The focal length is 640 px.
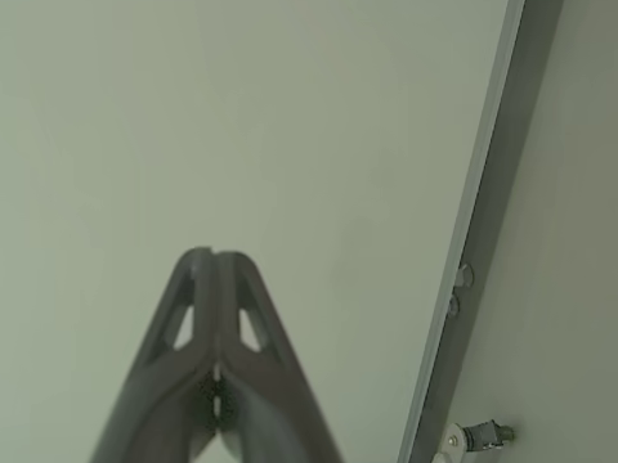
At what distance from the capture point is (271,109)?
75.6 centimetres

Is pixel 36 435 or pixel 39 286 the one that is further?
pixel 36 435

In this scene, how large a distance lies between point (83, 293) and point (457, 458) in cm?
56.1

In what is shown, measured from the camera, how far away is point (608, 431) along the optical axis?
0.75 m

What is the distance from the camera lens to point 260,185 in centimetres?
80.1

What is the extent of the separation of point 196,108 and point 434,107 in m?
0.29

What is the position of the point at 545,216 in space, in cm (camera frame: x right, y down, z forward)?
(28.8, -1.9, 84.8)

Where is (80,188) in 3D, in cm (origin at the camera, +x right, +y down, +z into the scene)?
(-28.1, -5.3, 74.6)

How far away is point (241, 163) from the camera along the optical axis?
78.1cm

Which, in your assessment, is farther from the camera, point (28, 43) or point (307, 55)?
point (307, 55)

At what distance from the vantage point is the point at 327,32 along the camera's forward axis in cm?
72.7

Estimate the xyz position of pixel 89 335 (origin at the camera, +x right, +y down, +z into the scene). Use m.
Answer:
(-0.306, 0.147, 0.851)

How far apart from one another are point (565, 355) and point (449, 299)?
0.18 meters

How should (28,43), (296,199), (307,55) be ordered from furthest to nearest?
(296,199)
(307,55)
(28,43)

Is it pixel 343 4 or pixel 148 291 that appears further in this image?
pixel 148 291

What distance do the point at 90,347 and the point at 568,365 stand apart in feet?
2.00

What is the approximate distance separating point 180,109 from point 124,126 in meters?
0.07

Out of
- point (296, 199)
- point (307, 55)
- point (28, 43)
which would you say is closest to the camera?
point (28, 43)

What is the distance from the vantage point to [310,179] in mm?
813

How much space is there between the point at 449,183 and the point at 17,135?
0.55 m

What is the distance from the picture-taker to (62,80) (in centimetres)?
68.0

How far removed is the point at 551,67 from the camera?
0.83m

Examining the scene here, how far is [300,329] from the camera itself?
0.93 metres
